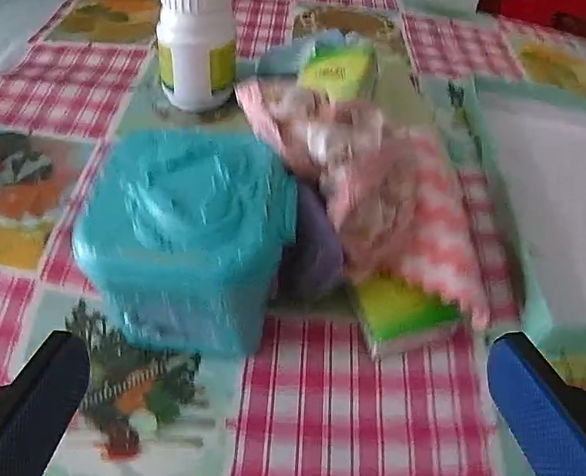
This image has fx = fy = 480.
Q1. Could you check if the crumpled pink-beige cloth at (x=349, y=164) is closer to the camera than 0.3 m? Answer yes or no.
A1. yes

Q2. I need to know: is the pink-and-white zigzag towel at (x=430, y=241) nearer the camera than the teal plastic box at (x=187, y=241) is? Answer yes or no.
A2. no

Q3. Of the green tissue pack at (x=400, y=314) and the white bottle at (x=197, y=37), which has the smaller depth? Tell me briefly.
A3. Should be the green tissue pack.

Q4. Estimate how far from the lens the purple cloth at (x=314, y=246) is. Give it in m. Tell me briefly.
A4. About 0.205 m.

